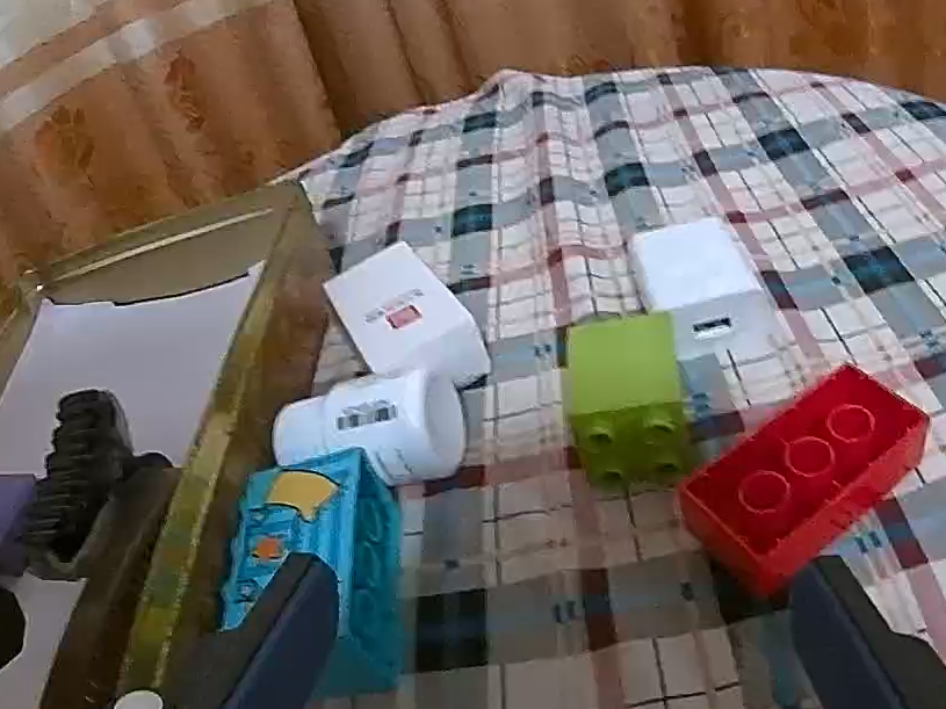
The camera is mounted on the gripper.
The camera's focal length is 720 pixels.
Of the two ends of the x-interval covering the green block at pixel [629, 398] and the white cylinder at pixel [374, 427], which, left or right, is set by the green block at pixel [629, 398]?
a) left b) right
b
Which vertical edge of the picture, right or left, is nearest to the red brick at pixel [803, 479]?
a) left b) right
b
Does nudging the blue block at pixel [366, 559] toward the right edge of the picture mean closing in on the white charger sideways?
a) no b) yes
b
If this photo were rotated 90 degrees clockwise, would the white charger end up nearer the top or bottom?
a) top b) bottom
b
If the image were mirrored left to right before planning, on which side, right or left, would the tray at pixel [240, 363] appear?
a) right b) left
a
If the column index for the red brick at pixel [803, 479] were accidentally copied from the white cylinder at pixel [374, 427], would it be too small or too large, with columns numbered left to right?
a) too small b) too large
a
